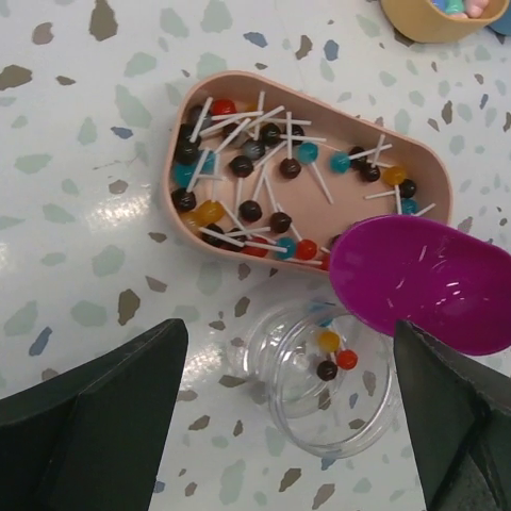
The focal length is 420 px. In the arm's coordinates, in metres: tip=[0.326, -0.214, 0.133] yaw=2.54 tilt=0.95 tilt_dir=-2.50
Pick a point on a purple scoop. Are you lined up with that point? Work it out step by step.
Purple scoop: pixel (432, 282)
Spot straight below the gripper: (216, 304)
Error right in the picture ≈ 0.097 m
Error up in the picture ≈ 0.014 m
Picture right, in the arm's axes = (cos(yaw), sin(yaw)) = (cos(2.54), sin(2.54)) = (-0.824, 0.566)
Picture up, in the arm's axes = (-sin(yaw), cos(yaw)) = (-0.566, -0.824)
Move = error right × picture right + error up × picture up = 0.097 × (-0.824, 0.566) + 0.014 × (-0.566, -0.824) = (-0.088, 0.043) m
Goal = tip + move = (0.326, -0.214) + (-0.088, 0.043) = (0.238, -0.171) m
Distance to move = √((-0.088)² + 0.043²) = 0.098 m
Lined up (within 0.02 m)? 0.098 ≥ 0.02, so no
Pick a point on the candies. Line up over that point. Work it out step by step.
Candies: pixel (290, 168)
Spot straight below the gripper: (216, 304)
Error right in the picture ≈ 0.043 m
Error up in the picture ≈ 0.086 m
Picture right, in the arm's axes = (cos(yaw), sin(yaw)) = (cos(2.54), sin(2.54)) = (-0.824, 0.566)
Picture up, in the arm's axes = (-sin(yaw), cos(yaw)) = (-0.566, -0.824)
Move = error right × picture right + error up × picture up = 0.043 × (-0.824, 0.566) + 0.086 × (-0.566, -0.824) = (-0.084, -0.047) m
Goal = tip + move = (0.326, -0.214) + (-0.084, -0.047) = (0.242, -0.261) m
Distance to move = √((-0.084)² + (-0.047)²) = 0.096 m
Already lined up (within 0.02 m)? 0.096 ≥ 0.02, so no
